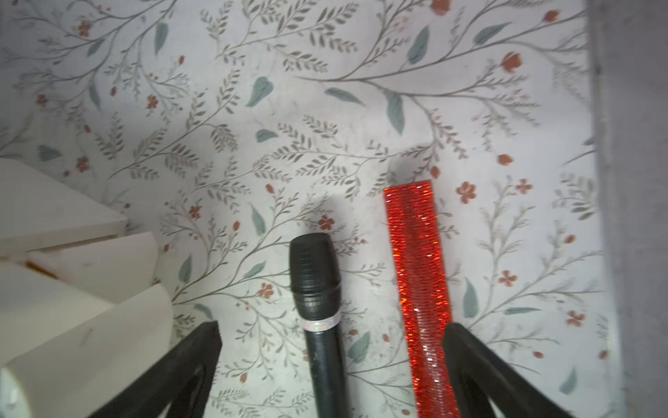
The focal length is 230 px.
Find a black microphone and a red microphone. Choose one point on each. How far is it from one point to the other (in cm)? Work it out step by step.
Black microphone: at (314, 275), depth ~ 18.8 cm
Red microphone: at (415, 253), depth ~ 18.7 cm
Offset in the image plane ~ 8.3 cm
Depth offset = 18.8 - 18.7 = 0.1 cm
Distance = sqrt(offset in the image plane**2 + depth offset**2) = sqrt(8.3**2 + 0.1**2) = 8.3 cm
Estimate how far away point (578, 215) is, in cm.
19.5
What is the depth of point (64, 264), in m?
0.17
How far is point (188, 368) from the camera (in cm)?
7.6
